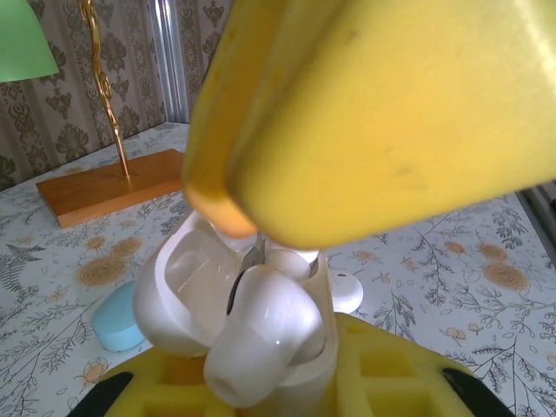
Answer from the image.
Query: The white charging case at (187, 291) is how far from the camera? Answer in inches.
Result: 2.3 inches
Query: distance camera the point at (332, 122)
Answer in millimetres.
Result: 33 millimetres
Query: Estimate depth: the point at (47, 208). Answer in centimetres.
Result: 44.3 centimetres
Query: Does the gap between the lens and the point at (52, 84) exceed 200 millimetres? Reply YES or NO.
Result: YES
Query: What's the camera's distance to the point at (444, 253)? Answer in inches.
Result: 14.4 inches
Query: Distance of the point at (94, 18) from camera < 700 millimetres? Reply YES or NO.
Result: YES
